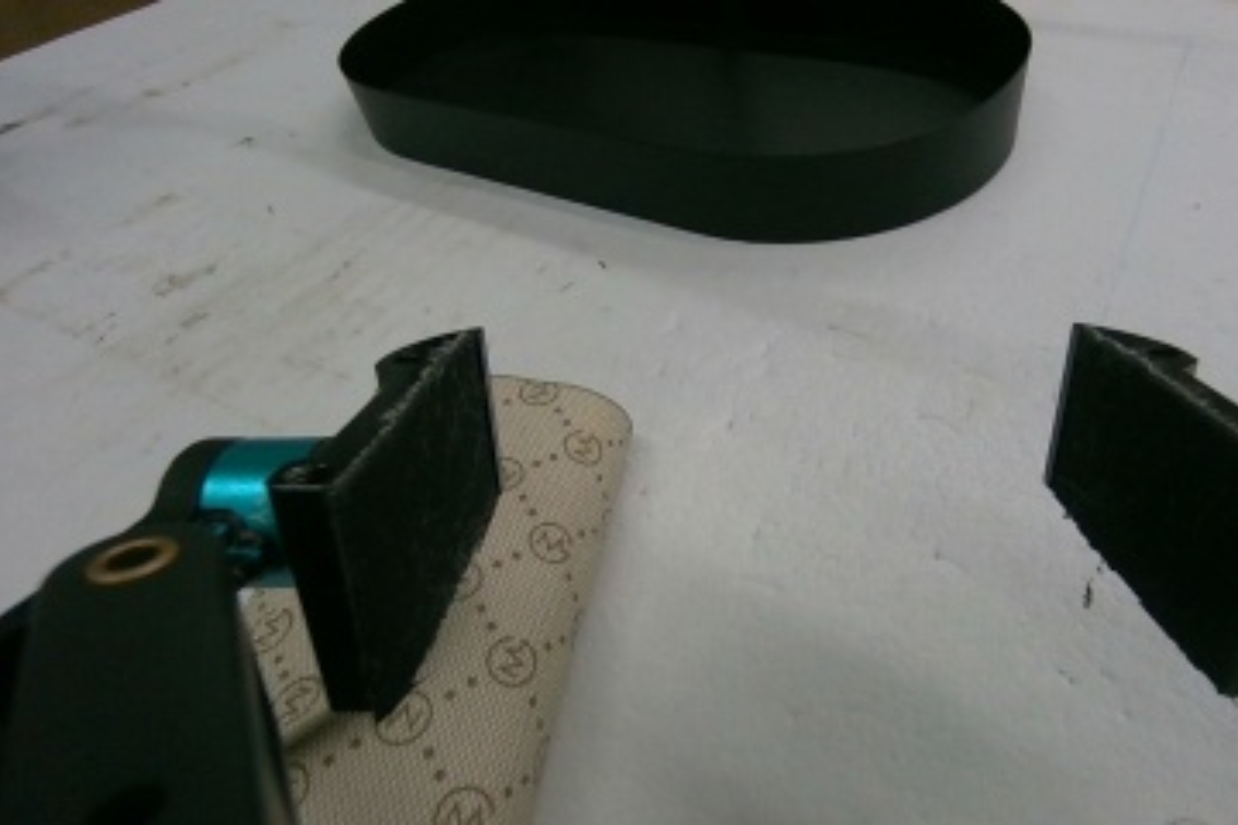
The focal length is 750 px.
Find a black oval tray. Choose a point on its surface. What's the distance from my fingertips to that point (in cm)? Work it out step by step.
Where the fingertips would meet: at (773, 455), depth ~ 11.2 cm
Black oval tray: at (799, 118), depth ~ 29.2 cm
Ahead = object depth - fingertip depth = 29.2 - 11.2 = 18.0 cm
Right of the fingertips ~ 2.5 cm
Down from the fingertips ~ -12.1 cm
Total distance = sqrt(ahead**2 + right**2 + down**2) = sqrt(18.0**2 + 2.5**2 + (-12.1)**2) = 21.8 cm
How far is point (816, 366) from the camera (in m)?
0.195
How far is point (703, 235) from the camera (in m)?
0.243
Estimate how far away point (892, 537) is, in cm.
15.6
